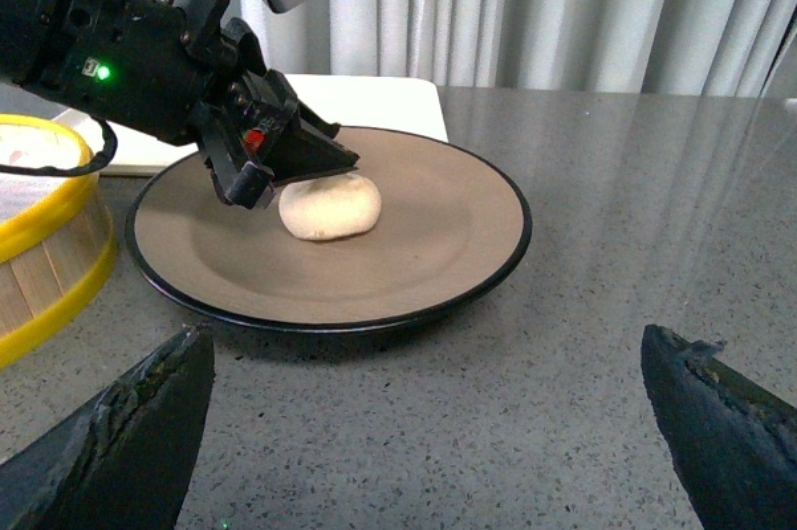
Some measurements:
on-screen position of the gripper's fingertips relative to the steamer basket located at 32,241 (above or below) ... Below
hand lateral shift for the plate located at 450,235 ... Right: 1.4 in
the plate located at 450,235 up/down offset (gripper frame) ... Down: 3.7 in
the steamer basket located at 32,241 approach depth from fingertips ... 5.3 in
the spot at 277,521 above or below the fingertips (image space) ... Below
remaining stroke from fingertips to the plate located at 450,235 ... 7.4 in
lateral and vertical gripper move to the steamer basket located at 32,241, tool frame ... Left: 6.7 in / down: 2.5 in
